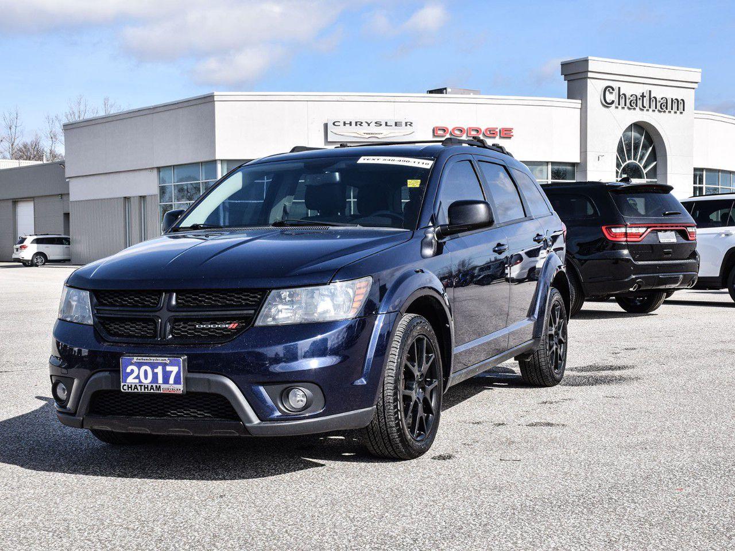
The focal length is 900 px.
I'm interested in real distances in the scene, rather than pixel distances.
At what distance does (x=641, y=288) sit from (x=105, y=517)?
909 centimetres

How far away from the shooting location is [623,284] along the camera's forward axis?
11547 mm

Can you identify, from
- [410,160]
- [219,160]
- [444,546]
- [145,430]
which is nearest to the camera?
[444,546]

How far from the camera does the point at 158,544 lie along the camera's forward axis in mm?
3551

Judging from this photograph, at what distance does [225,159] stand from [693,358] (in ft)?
99.6

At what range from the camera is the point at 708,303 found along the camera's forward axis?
15.1 meters

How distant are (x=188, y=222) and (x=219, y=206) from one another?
0.75ft

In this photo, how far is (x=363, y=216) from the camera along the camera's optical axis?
536 centimetres

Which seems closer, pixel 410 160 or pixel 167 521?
pixel 167 521

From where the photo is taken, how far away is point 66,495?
427 cm

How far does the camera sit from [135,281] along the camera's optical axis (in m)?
4.38

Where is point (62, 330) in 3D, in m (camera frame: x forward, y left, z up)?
(4.61, 1.56, -0.28)

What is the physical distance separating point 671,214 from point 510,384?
5672 mm

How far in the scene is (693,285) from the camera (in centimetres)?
1305

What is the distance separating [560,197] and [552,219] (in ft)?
15.7

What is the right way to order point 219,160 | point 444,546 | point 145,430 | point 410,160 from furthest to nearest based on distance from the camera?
point 219,160
point 410,160
point 145,430
point 444,546

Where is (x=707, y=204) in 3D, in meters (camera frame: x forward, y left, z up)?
(14.56, -5.52, 1.15)

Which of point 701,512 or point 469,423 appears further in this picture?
point 469,423

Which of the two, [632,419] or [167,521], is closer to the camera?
[167,521]

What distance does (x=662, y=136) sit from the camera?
42000mm

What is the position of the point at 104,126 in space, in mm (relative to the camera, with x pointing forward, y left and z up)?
(43438, 12752, 7218)

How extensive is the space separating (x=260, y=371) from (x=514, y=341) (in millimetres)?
2729

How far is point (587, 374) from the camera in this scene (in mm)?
7809
